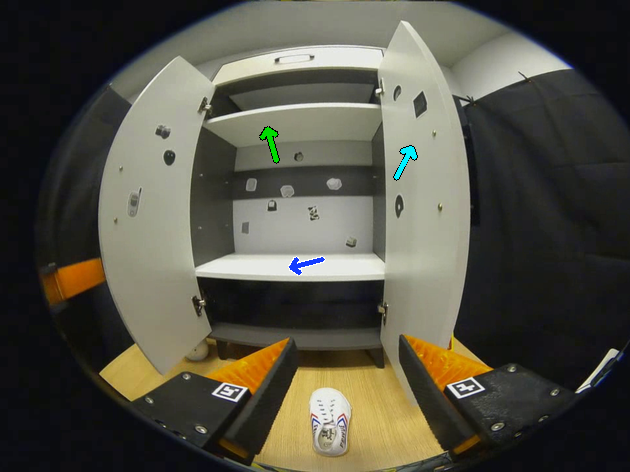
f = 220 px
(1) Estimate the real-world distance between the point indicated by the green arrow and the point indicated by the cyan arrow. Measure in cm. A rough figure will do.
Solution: 48cm
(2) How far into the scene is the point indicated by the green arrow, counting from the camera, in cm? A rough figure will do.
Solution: 57cm
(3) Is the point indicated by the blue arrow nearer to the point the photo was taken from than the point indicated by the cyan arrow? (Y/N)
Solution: N
